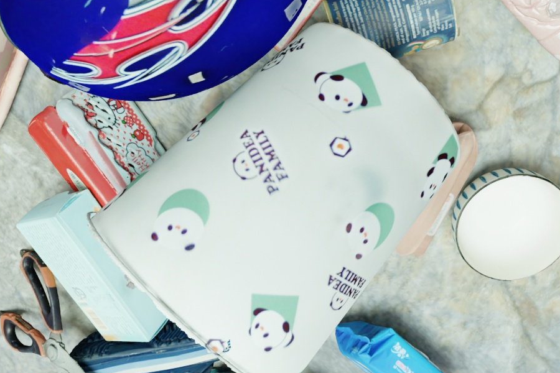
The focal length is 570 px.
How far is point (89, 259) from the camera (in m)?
0.580
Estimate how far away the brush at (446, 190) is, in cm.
58.9
